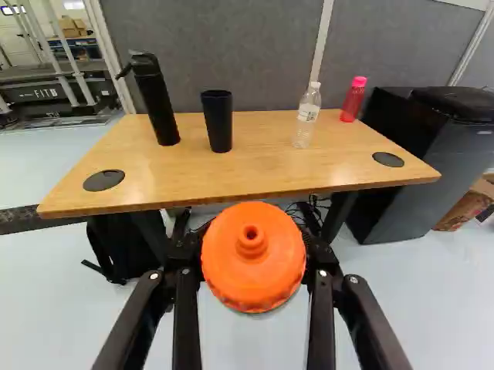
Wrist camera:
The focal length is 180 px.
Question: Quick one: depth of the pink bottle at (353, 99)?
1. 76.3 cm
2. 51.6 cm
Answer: 1

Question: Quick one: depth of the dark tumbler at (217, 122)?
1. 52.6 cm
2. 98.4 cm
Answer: 1

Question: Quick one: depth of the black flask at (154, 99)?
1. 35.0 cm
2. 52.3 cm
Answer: 2

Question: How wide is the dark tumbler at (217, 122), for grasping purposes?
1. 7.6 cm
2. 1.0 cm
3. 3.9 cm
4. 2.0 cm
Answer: 1

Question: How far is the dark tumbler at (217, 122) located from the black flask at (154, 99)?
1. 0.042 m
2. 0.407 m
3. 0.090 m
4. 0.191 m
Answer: 4

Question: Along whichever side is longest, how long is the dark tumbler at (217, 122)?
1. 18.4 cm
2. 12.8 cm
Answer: 1

